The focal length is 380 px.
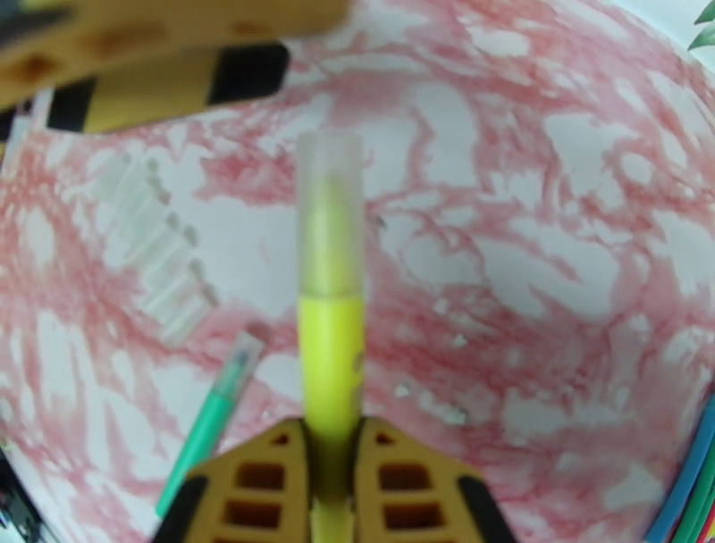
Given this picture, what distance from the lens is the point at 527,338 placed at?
0.538 ft

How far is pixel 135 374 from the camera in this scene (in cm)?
19.6

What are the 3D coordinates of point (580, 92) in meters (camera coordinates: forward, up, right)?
(0.198, 0.116, 0.171)

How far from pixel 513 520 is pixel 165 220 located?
0.894 feet

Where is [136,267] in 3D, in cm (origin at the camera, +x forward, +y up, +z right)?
(21.8, -0.7, -13.2)

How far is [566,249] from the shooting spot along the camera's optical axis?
6.79 inches

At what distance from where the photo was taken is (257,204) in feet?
0.70

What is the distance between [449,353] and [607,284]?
99 millimetres

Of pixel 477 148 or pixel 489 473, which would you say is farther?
pixel 477 148

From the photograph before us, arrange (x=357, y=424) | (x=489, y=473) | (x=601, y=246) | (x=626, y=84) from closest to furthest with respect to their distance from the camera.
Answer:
1. (x=357, y=424)
2. (x=489, y=473)
3. (x=601, y=246)
4. (x=626, y=84)

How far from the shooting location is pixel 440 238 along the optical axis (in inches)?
7.39

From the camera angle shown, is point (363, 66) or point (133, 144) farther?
point (133, 144)

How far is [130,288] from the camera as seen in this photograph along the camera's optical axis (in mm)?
214

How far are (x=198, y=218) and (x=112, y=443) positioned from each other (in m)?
0.16

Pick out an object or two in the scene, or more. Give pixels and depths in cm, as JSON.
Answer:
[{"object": "cap", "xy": [329, 211], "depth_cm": 7.5}, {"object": "yellow pen", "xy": [331, 358], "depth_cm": 7.6}]

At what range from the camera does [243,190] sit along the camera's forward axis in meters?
0.22

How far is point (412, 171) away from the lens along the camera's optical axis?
7.96 inches

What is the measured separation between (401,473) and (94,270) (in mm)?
249
